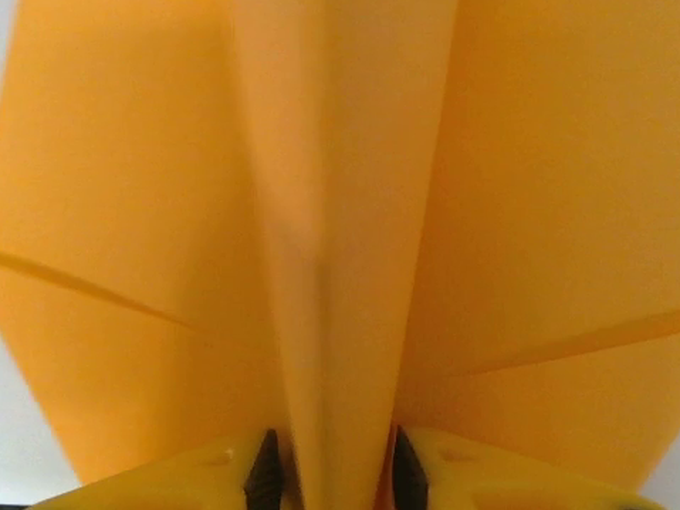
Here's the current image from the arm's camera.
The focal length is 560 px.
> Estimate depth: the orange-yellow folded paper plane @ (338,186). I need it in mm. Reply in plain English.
In this image, the depth of the orange-yellow folded paper plane @ (338,186) is roughly 87 millimetres.
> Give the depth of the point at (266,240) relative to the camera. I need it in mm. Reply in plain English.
From where the picture was taken, the point at (266,240) is about 91 millimetres away.
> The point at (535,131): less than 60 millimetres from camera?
no
